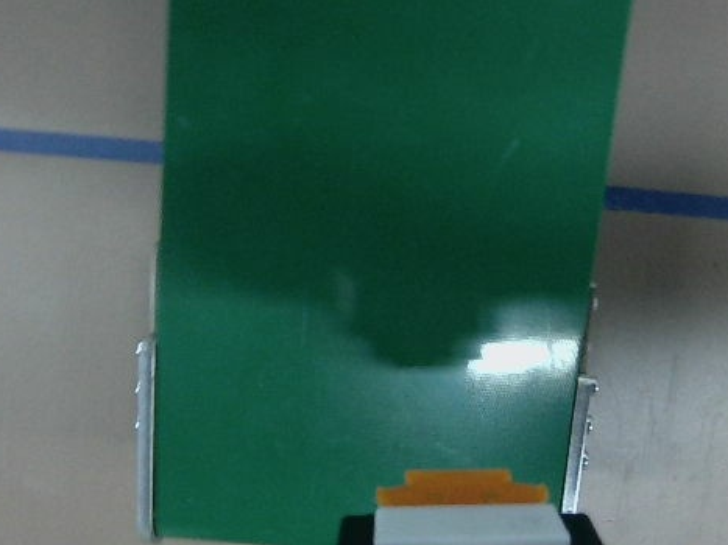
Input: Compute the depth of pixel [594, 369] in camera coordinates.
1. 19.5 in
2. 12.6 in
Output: 2
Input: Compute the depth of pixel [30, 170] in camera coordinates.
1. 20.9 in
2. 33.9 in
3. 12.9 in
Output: 3
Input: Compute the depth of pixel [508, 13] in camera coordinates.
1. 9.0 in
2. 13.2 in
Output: 1
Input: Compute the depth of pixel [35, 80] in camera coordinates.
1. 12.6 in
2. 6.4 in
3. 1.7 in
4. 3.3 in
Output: 1
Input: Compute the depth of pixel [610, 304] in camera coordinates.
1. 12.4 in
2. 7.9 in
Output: 1
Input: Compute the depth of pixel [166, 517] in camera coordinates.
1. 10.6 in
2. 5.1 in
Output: 1
